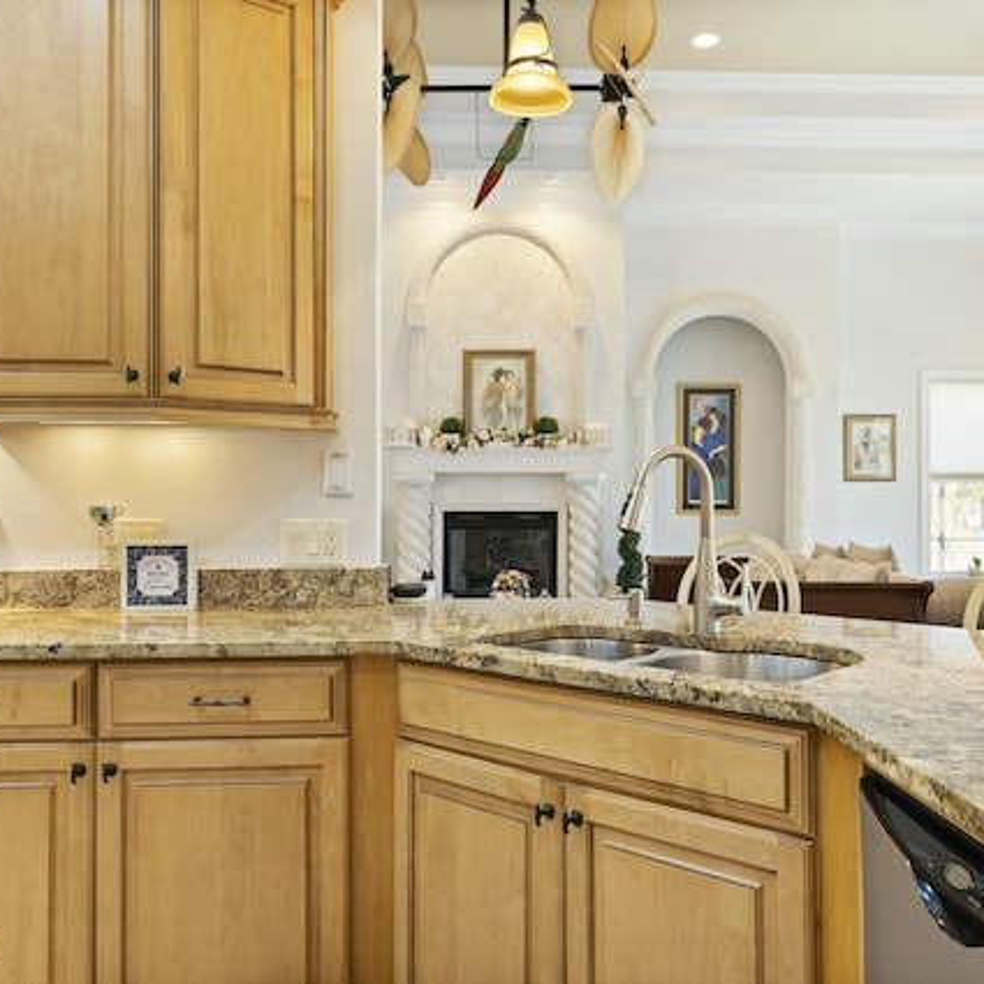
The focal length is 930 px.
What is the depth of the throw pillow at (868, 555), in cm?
646.5
